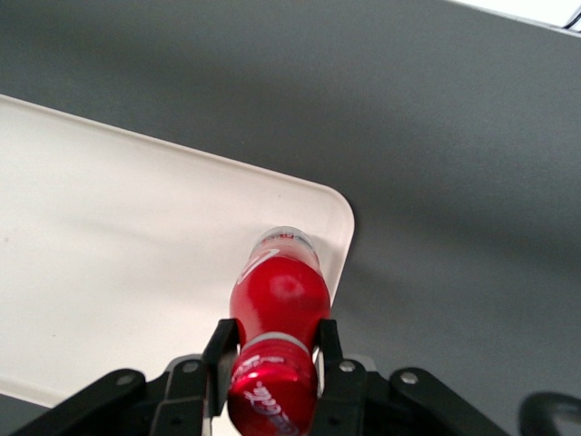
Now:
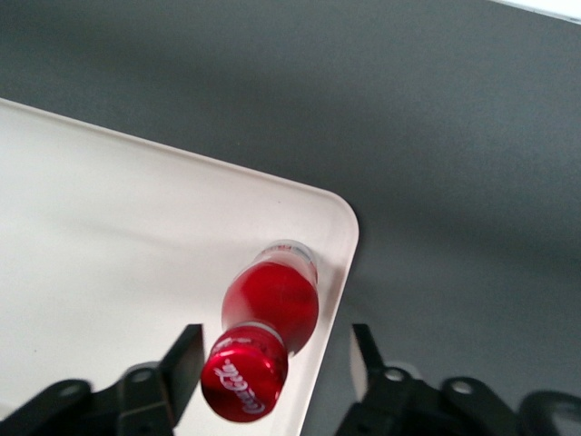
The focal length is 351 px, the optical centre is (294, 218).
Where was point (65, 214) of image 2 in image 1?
[81, 208]
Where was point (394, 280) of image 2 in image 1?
[387, 268]
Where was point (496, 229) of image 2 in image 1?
[482, 221]
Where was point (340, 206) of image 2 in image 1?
[337, 200]
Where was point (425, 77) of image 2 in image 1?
[416, 80]
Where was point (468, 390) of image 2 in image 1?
on the gripper
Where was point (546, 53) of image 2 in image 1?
[527, 57]
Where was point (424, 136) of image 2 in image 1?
[415, 135]
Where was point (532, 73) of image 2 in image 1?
[515, 76]
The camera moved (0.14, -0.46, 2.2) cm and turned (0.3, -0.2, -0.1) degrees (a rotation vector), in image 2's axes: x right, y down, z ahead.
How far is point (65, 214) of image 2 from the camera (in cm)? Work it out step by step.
Same point in image 1: (81, 208)
Lens distortion: small
Corrected for the turn = (81, 208) rotated by (-0.3, 0.2, 0.1) degrees = (83, 209)
Disparity in x = 83 - 65 = 18 px
Pixels from centre = 83 - 294 = -211 px
Depth = (focal length * move right - pixels from centre * move ahead) / disparity = (351 * 0.14 - (-211) * 2.2) / 18 = (49.14 - (-464.2)) / 18 = 513.34 / 18 = 28.5 cm
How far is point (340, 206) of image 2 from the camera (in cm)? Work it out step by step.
Same point in image 1: (337, 200)
Lens distortion: small
Corrected for the turn = (337, 200) rotated by (-0.3, 0.2, 0.1) degrees = (338, 202)
Disparity in y = 202 - 206 = -4 px, too small to triangulate
Depth by eye ≈ 28.9 cm
